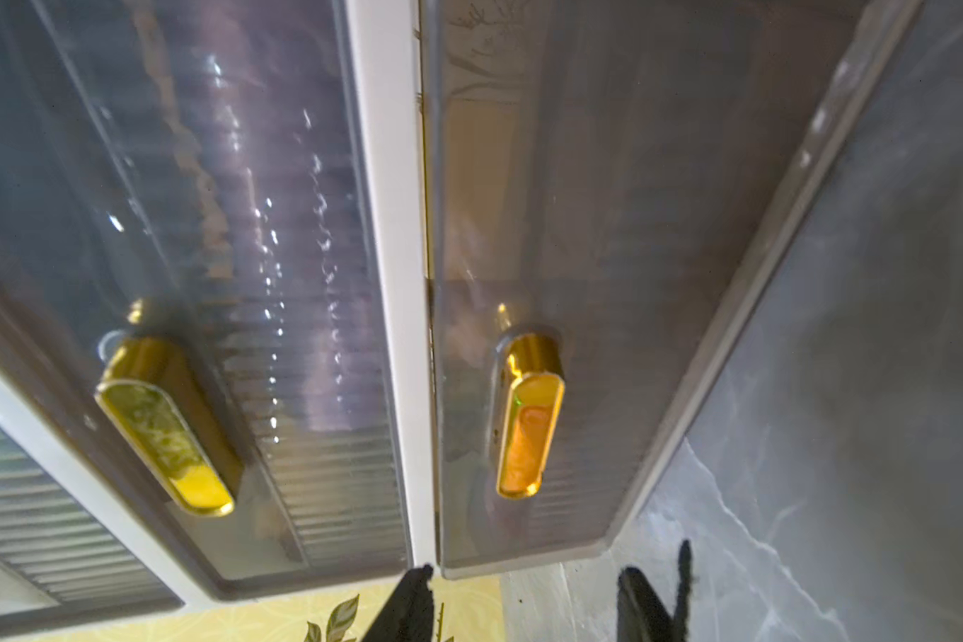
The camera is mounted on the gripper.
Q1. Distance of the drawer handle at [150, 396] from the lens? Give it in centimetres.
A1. Roughly 9.2 centimetres

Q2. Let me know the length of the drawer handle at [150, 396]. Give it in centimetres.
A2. Roughly 4.3 centimetres

